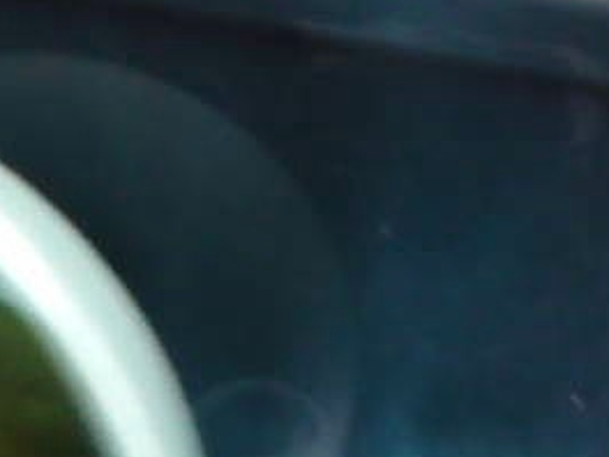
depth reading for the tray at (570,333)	13 cm.
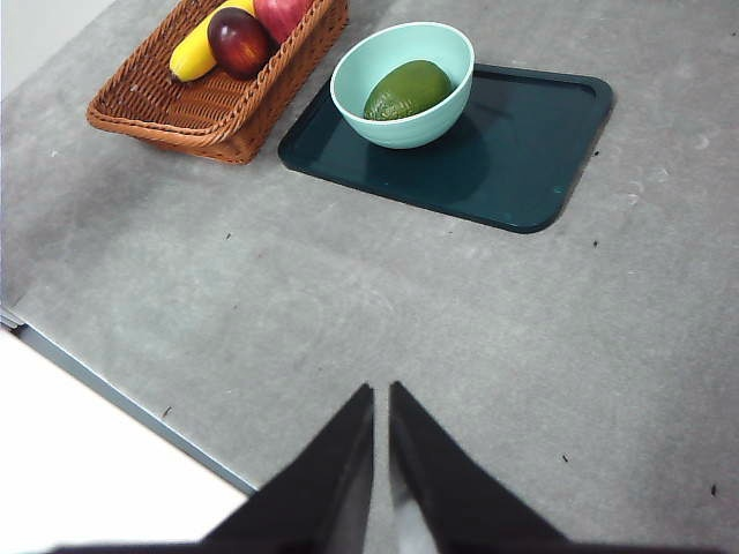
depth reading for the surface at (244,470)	34 cm.
